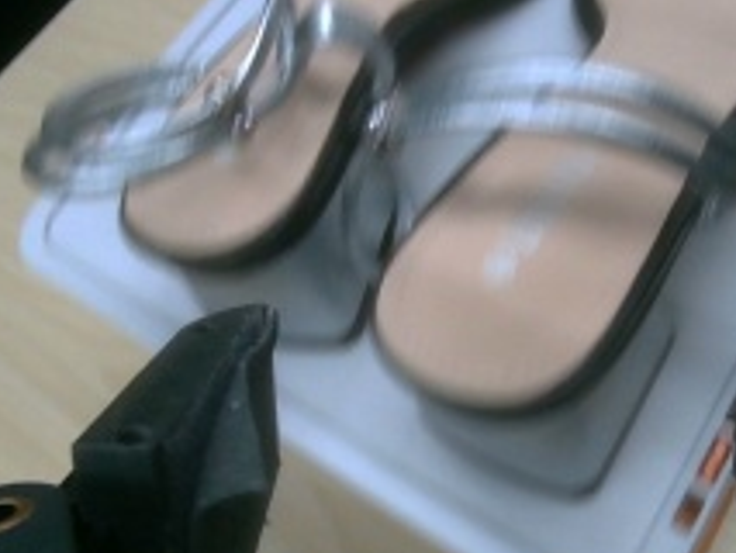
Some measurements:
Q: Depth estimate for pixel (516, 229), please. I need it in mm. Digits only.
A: 184
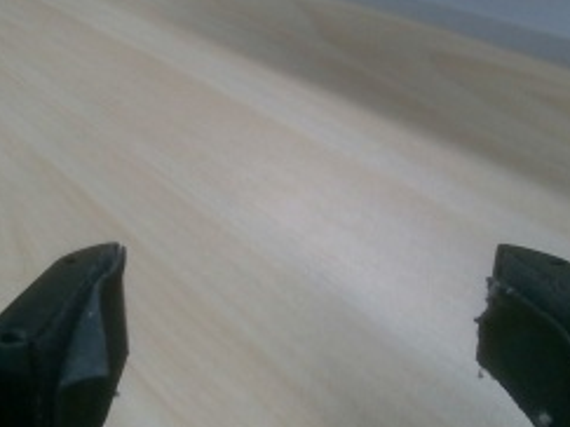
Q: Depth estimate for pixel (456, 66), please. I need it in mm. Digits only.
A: 223
